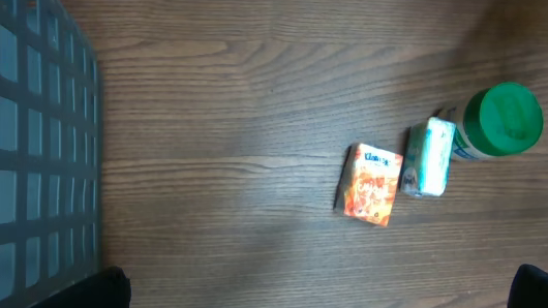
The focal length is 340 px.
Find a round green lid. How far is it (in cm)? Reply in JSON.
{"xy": [505, 113], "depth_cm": 30.1}
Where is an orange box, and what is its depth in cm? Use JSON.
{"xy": [371, 173], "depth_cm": 33.6}
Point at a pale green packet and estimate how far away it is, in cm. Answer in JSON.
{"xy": [426, 161], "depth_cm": 32.3}
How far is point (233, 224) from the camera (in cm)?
34.1
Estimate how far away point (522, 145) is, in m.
0.30
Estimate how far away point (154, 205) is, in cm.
33.0
